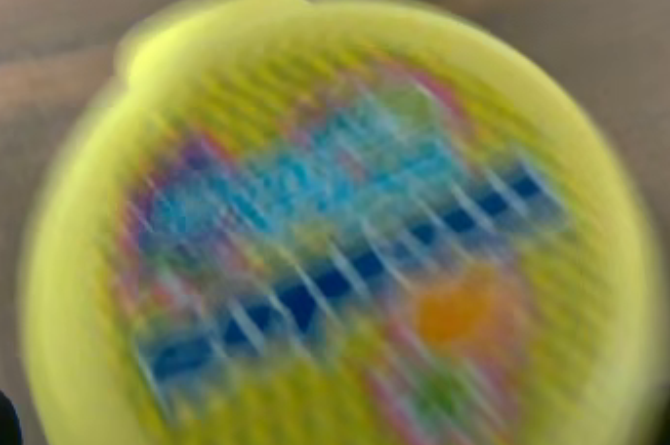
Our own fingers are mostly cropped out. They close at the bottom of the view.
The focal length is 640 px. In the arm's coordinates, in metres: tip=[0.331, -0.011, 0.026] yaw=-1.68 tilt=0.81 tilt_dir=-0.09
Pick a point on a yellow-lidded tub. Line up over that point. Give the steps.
Yellow-lidded tub: pixel (346, 338)
Where the gripper would land: (319, 438)
Gap right in the image ≈ 0.002 m
Gap up in the image ≈ 0.005 m
Image right, in the arm's axes = (cos(yaw), sin(yaw)) = (cos(-1.68), sin(-1.68)) = (-0.109, -0.994)
Image up, in the arm's axes = (-sin(yaw), cos(yaw)) = (0.994, -0.109)
Move = gap right · image right + gap up · image up = 0.002 · (-0.109, -0.994) + 0.005 · (0.994, -0.109) = (0.005, -0.003) m
New position = tip + move = (0.331, -0.011) + (0.005, -0.003) = (0.336, -0.014) m
Distance to move = √(0.005² + (-0.003)²) = 0.006 m
Lined up to begin with (within 0.02 m)? 0.006 < 0.02, so yes
